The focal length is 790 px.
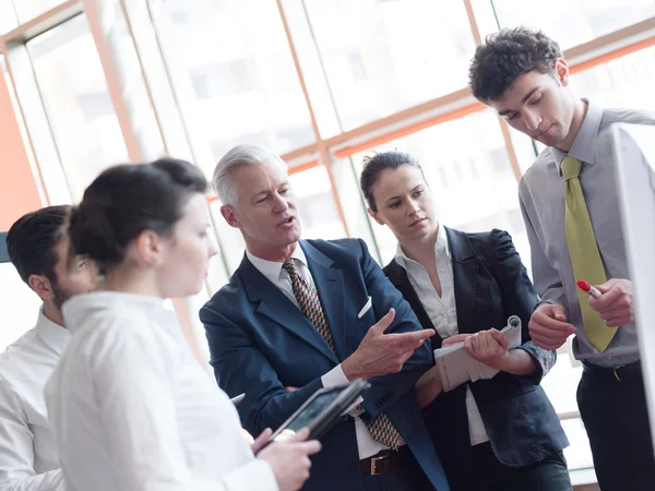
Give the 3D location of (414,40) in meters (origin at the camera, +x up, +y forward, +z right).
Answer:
(1.10, 4.22, 0.47)

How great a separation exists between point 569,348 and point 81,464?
9.52 ft

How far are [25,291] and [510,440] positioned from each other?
3536mm

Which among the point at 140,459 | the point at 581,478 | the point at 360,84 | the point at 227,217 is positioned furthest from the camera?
the point at 360,84

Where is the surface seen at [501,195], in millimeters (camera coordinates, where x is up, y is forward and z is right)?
(257, 4059, 899)

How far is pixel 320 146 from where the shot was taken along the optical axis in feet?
14.4

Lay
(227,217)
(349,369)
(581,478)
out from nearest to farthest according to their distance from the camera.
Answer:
(349,369), (227,217), (581,478)

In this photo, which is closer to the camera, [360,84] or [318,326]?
[318,326]

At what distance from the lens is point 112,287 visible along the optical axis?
157 centimetres

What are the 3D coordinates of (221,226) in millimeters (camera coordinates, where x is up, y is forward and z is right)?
(124, 5109, -692)

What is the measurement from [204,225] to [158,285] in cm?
16

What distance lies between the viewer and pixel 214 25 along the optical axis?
16.3ft

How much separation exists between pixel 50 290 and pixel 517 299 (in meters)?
1.47

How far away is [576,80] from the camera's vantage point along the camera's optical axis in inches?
143

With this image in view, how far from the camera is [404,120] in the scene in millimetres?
4125

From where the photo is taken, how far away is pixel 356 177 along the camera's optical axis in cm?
446

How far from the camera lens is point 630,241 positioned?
1.43 metres

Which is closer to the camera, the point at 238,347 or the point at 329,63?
the point at 238,347

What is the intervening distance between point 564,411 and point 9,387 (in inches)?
105

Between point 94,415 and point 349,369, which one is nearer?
point 94,415

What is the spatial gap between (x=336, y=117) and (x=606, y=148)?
7.66 ft

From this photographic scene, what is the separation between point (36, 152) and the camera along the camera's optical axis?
5.93m

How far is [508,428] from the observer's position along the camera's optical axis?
7.97 feet
